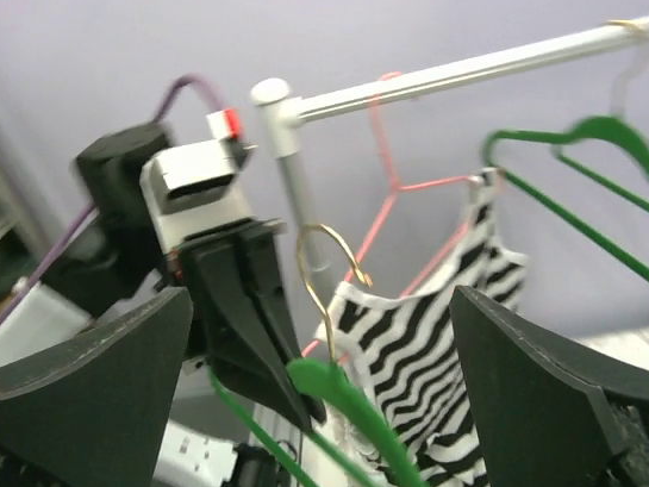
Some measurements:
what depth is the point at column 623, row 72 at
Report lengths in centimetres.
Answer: About 57.5 centimetres.
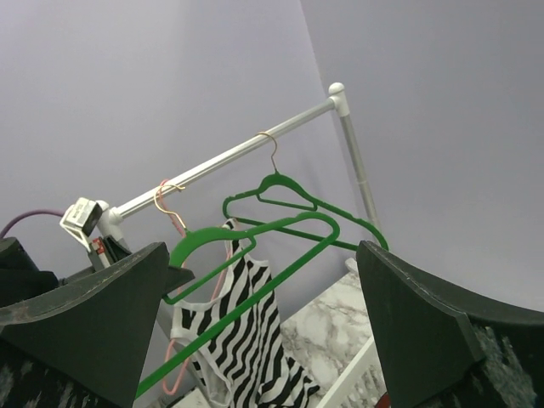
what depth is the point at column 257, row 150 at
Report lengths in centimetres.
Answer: About 82.5 centimetres.
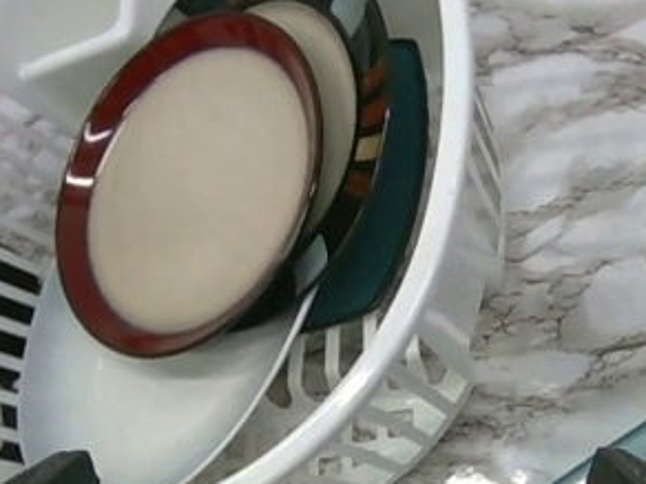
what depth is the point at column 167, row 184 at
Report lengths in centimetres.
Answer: About 52.1 centimetres.
